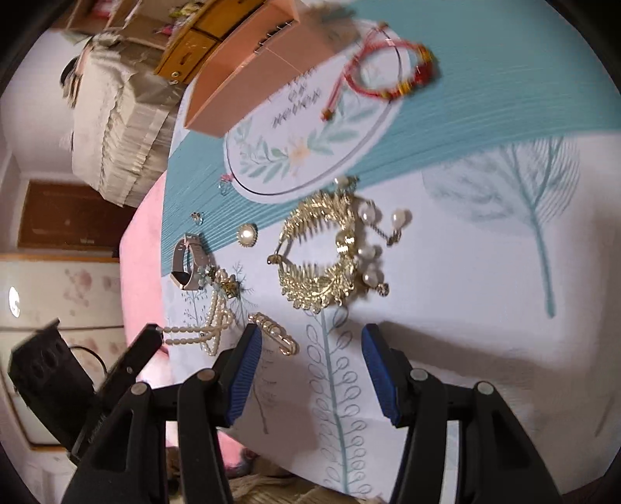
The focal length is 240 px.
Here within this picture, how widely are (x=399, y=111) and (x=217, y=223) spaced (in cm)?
19.3

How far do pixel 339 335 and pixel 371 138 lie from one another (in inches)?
4.80

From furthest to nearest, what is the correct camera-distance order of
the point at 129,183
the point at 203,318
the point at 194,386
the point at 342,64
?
the point at 129,183
the point at 203,318
the point at 342,64
the point at 194,386

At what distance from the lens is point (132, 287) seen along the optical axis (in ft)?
3.63

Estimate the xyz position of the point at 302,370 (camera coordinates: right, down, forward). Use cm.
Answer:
(-0.7, 7.3, 15.7)

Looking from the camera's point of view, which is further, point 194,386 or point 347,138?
point 347,138

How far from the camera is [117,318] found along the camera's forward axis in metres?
1.87

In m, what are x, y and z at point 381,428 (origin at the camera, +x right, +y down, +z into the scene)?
(0.043, 0.100, 0.118)

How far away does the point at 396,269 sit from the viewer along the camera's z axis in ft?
0.39

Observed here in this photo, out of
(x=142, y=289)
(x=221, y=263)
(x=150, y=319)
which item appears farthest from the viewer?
(x=142, y=289)

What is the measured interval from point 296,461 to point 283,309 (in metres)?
0.14

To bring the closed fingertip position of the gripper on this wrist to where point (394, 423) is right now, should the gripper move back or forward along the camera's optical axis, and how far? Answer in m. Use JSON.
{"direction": "back", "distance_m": 0.066}

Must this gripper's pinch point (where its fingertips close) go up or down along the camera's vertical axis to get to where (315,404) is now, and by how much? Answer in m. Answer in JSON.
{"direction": "down", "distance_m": 0.061}

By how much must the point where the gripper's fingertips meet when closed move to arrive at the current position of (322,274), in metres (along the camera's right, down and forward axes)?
(0.006, -0.032, 0.018)

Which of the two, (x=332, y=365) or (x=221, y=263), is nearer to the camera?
(x=332, y=365)

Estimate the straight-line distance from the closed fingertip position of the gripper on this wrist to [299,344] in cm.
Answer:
3.5

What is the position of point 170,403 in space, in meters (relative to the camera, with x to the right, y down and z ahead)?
(-0.051, 0.049, 0.064)

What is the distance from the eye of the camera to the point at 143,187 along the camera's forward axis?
1.54 meters

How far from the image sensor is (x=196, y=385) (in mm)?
69

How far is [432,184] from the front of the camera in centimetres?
10.5

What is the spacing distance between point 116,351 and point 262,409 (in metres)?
2.70

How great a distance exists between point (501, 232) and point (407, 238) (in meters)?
0.05

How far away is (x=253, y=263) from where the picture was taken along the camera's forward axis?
0.619ft

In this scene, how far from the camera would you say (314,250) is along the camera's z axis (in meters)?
0.15

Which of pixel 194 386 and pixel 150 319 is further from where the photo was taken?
pixel 150 319

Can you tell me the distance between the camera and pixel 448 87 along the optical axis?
9.1cm

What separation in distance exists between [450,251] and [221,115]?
242 mm
